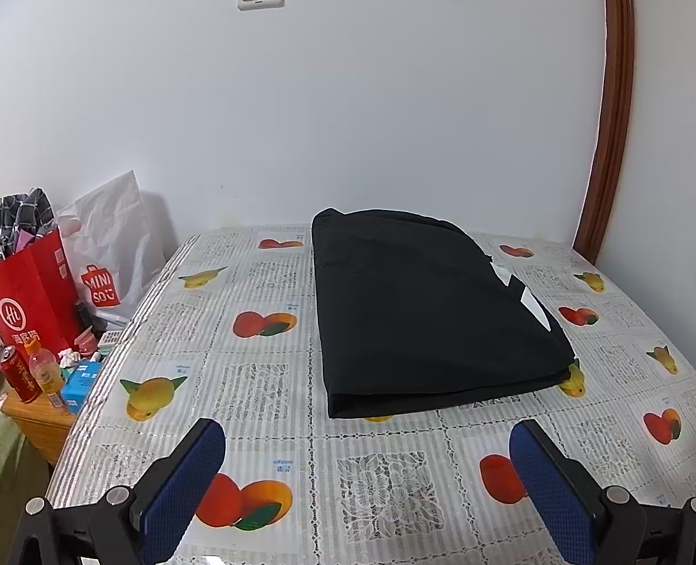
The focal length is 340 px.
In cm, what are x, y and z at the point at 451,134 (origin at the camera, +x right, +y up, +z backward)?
(20.6, 30.9, -64.1)

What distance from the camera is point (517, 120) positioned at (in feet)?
2.041

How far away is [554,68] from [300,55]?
542 mm

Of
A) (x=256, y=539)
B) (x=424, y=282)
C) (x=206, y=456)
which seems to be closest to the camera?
(x=206, y=456)

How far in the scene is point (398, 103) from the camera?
23.93 inches

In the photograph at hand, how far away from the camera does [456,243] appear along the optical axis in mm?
483

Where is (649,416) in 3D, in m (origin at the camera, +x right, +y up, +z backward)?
(0.372, -0.152, -0.277)

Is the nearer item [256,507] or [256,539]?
[256,539]

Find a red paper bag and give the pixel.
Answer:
(29,293)

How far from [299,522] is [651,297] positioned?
31.28 inches

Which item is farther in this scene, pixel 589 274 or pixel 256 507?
pixel 589 274

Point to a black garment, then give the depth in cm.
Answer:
[429, 310], 35.9 cm

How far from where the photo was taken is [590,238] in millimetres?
722

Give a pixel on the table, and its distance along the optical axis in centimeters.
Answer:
[384, 472], 25.1 centimeters

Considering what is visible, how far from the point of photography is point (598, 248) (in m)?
0.715

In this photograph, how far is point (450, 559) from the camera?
0.181 metres

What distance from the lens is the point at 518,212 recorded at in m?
0.730

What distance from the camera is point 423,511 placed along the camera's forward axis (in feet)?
0.720

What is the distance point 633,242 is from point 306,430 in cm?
79.8

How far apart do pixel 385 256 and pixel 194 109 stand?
49.5cm
